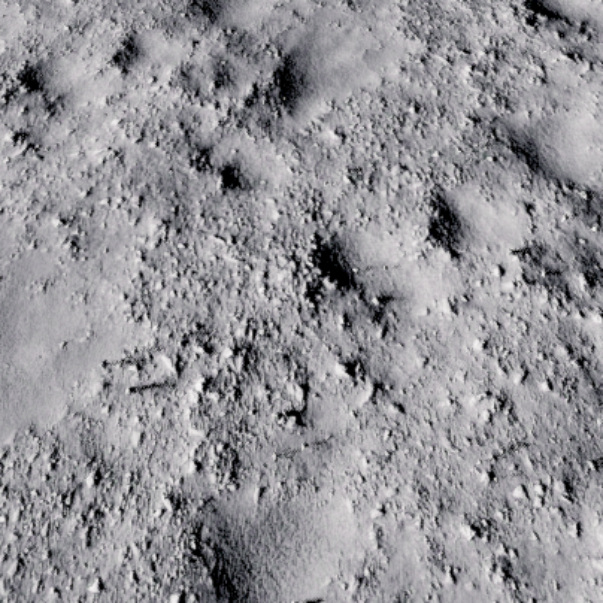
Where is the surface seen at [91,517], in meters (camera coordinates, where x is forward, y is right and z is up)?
(3.49, -1.34, -1.38)

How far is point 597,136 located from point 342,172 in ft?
8.12

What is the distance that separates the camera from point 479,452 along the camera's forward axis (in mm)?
3276

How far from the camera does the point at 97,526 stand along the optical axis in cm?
346

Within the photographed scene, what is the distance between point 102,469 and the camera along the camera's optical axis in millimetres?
3600

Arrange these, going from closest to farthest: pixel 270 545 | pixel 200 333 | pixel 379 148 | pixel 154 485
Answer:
pixel 270 545 → pixel 154 485 → pixel 200 333 → pixel 379 148

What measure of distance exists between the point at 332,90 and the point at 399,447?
355 cm

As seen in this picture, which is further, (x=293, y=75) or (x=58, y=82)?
(x=58, y=82)

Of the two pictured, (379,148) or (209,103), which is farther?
(209,103)

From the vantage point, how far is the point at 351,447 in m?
3.40

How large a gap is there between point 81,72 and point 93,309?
2973 mm

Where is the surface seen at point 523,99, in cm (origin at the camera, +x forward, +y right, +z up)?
(445, 227, 207)

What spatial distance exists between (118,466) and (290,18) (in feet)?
16.2

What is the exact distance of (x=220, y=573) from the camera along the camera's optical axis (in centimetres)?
324

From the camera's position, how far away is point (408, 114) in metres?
4.56

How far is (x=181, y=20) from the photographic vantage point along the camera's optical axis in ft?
18.4

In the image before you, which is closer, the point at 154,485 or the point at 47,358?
the point at 154,485

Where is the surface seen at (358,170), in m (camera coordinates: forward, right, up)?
(4.33, 0.55, 1.23)

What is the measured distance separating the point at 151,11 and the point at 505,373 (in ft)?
18.9

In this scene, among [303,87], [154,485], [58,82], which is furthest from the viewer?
[58,82]

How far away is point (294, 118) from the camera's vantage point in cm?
470

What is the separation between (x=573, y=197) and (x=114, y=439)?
164 inches

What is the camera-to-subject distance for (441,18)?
5.14 meters
